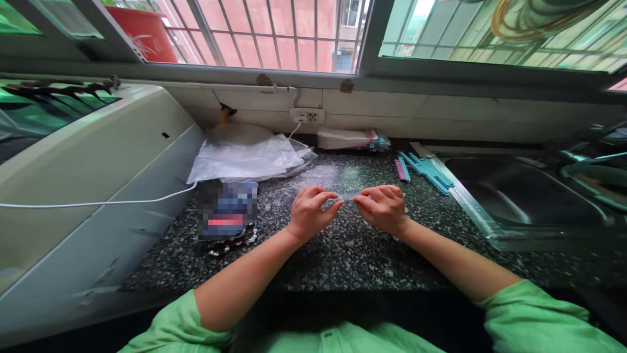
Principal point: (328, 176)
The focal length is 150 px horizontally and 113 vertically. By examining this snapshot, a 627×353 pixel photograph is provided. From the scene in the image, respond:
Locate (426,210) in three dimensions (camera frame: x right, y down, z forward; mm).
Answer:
(239, 111, 376)

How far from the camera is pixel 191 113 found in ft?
1.654

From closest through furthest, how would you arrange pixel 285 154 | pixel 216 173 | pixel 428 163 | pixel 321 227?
pixel 321 227 < pixel 216 173 < pixel 285 154 < pixel 428 163

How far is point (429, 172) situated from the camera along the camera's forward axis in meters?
0.469

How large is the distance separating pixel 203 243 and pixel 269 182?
0.683ft

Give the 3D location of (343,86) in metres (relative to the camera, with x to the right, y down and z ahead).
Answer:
(0.045, -0.353, 0.456)

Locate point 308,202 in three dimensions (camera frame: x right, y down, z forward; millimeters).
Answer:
(-32, 55, 252)

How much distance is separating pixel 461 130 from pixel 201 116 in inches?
36.38

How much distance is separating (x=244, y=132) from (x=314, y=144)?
0.789 feet

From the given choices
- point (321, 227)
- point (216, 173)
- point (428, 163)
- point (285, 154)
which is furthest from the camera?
point (428, 163)

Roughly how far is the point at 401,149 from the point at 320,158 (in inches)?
12.09

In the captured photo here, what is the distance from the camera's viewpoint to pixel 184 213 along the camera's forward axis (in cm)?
34.2

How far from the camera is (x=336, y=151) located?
536 mm

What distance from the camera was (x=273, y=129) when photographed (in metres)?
0.620

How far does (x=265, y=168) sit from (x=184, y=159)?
0.217 meters

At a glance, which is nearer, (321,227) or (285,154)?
(321,227)

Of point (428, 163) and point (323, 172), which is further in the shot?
point (428, 163)

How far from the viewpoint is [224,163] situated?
399mm

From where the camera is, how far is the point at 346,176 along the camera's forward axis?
1.475 feet

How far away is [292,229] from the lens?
252 mm

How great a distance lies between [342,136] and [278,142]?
0.685ft

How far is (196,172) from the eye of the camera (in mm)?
355

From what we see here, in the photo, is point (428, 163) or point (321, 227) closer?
point (321, 227)
